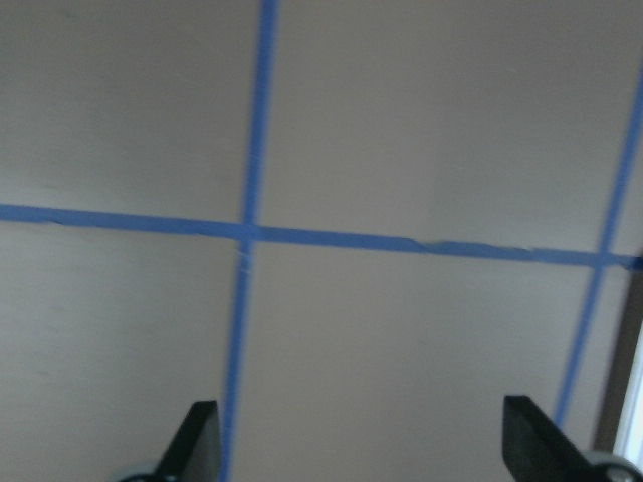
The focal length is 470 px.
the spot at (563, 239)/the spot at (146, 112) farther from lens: spot at (563, 239)
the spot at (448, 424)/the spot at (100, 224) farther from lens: spot at (448, 424)
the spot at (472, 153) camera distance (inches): 12
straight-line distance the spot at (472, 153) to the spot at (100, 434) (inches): 12
